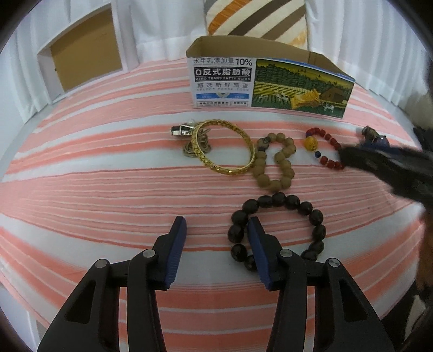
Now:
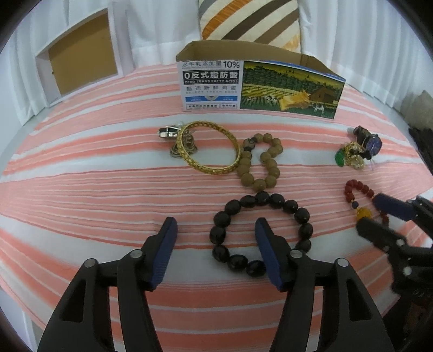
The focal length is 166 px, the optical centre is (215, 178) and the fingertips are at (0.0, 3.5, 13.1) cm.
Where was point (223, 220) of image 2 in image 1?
[240, 218]
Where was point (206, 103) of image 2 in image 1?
[217, 100]
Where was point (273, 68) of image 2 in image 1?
[285, 66]
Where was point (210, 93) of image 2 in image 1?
[222, 90]
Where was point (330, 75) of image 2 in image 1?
[341, 75]
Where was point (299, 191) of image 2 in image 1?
[314, 192]
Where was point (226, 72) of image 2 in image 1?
[238, 70]
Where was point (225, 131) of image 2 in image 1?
[239, 130]
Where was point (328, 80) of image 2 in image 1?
[339, 79]
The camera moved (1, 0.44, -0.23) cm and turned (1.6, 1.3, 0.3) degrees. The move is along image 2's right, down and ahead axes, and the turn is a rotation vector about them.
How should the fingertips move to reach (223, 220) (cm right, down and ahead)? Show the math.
Same point in image 1: (240, 218)
Lens distortion: small
Without the rotation = (240, 218) rotated by (-1.6, -1.3, -0.3) degrees = (237, 223)
Disparity in x = 237 - 223 = 14 px
Pixels from centre = 237 - 215 = 22 px
Depth = (focal length * move right - pixels from centre * move ahead) / disparity = (166 * 1 - 22 * (-0.23)) / 14 = (166 - (-5.06)) / 14 = 171.06 / 14 = 12.2 cm
Right of the camera = (x - centre x) * depth / focal length = (223 - 215) * 12.2 / 166 = 0.6 cm
Down from the camera = (y - centre y) * depth / focal length = (220 - 178) * 12.2 / 166 = 3.1 cm
From the fingertips = (right, down, depth) - fingertips = (0.6, 3.1, 12.2) - (0.0, 3.5, 13.1) = (0.6, -0.4, -0.9) cm
If I closed now, would that point be between the fingertips? yes
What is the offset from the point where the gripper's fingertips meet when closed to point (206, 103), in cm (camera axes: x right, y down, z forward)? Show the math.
Same point in image 1: (217, 100)
Lens distortion: small
Without the rotation = (217, 100) rotated by (-1.6, -1.3, -0.3) degrees = (213, 106)
Disparity in x = 213 - 206 = 7 px, too small to triangulate
Estimated depth ≈ 22.3 cm
Right of the camera ≈ -1.4 cm
Down from the camera ≈ -10.9 cm
From the fingertips = (right, down, depth) - fingertips = (-1.4, -10.9, 22.3) - (0.0, 3.5, 13.1) = (-1.4, -14.4, 9.2) cm
If I closed now, would that point be between the fingertips? no
